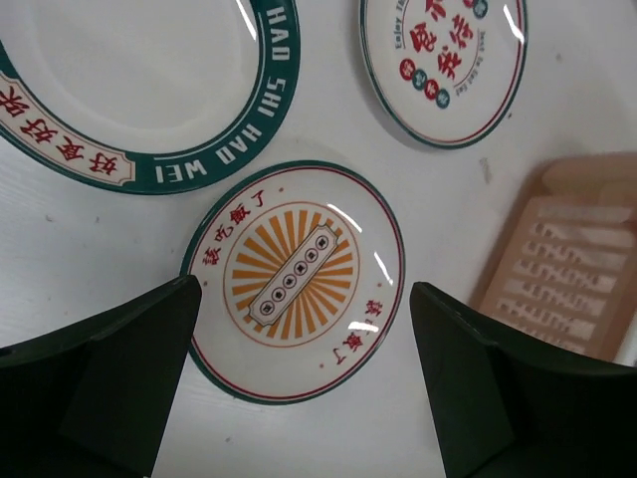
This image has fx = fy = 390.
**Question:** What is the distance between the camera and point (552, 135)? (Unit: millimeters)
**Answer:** 464 millimeters.

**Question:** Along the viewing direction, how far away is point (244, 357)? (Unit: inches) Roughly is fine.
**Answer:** 12 inches.

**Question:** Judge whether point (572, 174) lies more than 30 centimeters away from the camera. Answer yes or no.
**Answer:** Yes.

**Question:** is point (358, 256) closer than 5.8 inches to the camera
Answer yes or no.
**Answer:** No.

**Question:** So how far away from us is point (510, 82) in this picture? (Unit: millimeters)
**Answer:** 388 millimeters.

